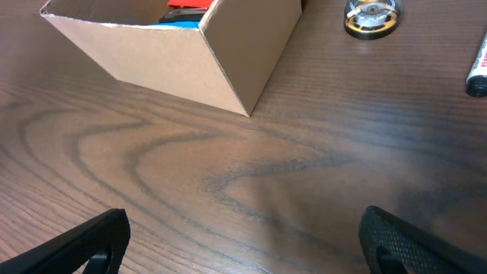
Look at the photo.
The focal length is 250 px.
Input: What's the along-axis gap between the gripper tips and the marker at pixel (477, 76)?
Output: Approximately 9.6 cm
Input: sideways and vertical correction to aim the gripper at the marker at pixel (477, 76)?
Output: Right 15.8 cm, up 3.9 cm
